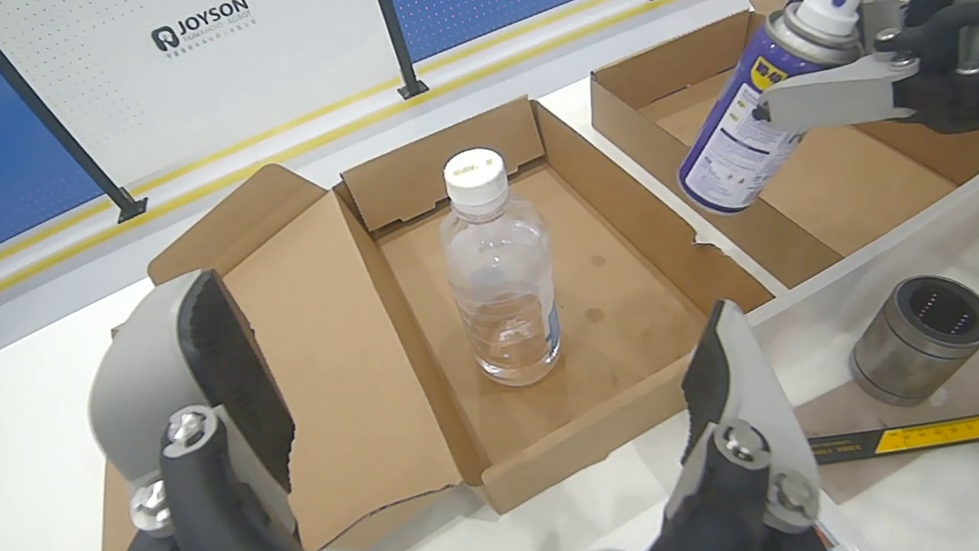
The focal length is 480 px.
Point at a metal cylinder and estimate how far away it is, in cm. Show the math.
Pixel: (892, 357)
Endpoints: (865, 391), (966, 287)
Apparent span = sqrt((966 - 865)^2 + (391 - 287)^2) = 145 px
Real span: about 8.4 cm
Distance from the camera = focal length * real span / apparent span = 480 * 8.4 / 145 = 27.8 cm
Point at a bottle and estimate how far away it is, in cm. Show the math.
Pixel: (494, 236)
Endpoints: (449, 276), (550, 257)
Apparent span = sqrt((550 - 449)^2 + (276 - 257)^2) = 103 px
Real span: about 5.8 cm
Distance from the camera = focal length * real span / apparent span = 480 * 5.8 / 103 = 27.0 cm
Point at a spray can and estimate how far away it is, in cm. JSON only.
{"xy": [738, 152], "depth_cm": 22.7}
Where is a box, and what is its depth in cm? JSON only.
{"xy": [340, 284], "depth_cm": 37.4}
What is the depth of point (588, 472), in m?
0.308
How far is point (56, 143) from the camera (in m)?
1.984
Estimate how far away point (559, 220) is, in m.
0.454
